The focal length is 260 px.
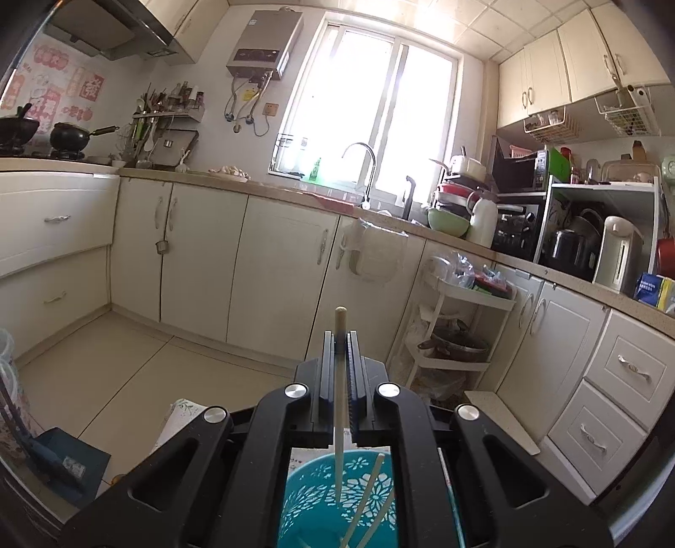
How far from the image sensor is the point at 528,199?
101.6cm

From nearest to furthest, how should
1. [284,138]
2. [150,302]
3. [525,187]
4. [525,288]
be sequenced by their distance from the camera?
[525,288]
[150,302]
[525,187]
[284,138]

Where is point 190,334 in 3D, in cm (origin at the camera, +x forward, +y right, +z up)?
(107.7, -69.1, -28.6)

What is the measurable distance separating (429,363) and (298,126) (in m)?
1.48

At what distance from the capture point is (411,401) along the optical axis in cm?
7.2

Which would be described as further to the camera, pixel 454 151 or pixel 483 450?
pixel 454 151

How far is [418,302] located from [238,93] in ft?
5.22

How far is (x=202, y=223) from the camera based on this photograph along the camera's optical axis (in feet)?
3.12

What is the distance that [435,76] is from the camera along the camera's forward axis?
1.39m

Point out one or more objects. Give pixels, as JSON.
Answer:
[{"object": "turquoise basket", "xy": [371, 502]}]

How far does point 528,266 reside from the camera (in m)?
0.81

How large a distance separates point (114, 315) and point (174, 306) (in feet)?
1.50

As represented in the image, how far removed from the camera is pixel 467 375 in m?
1.00

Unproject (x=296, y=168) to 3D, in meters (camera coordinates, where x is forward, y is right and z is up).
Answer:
(1.477, -0.240, 0.643)

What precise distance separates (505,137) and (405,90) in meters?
0.77

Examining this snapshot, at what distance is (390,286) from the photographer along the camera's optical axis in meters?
1.05

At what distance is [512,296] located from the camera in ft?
2.79

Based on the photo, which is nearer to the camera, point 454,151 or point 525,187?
point 525,187
